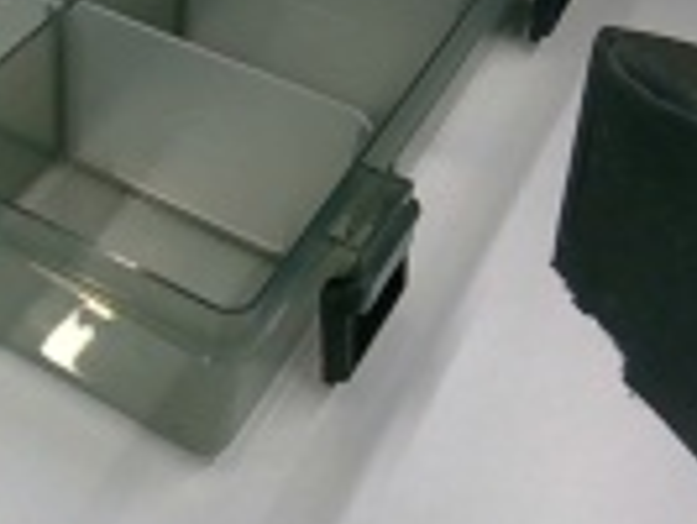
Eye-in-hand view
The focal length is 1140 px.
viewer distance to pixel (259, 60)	10.1 inches
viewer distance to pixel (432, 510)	7.7 inches
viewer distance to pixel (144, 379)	7.4 inches
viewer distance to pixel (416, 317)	8.8 inches
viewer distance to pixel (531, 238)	9.5 inches
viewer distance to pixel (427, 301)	8.9 inches
